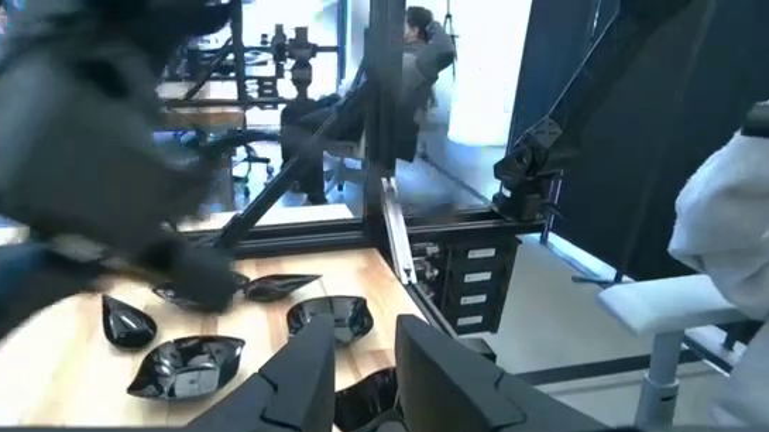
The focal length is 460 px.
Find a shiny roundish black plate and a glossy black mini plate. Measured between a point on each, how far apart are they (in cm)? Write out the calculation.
Shiny roundish black plate: at (189, 366), depth: about 41.5 cm
Glossy black mini plate: at (368, 422), depth: about 38.1 cm
Offset in the image plane: about 16.5 cm
Depth offset = 41.5 - 38.1 = 3.4 cm
Distance = sqrt(offset in the image plane^2 + depth offset^2) = sqrt(16.5^2 + 3.4^2) = 16.8 cm
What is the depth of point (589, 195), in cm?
234.3
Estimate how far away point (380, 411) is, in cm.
38.9
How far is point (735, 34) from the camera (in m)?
1.63
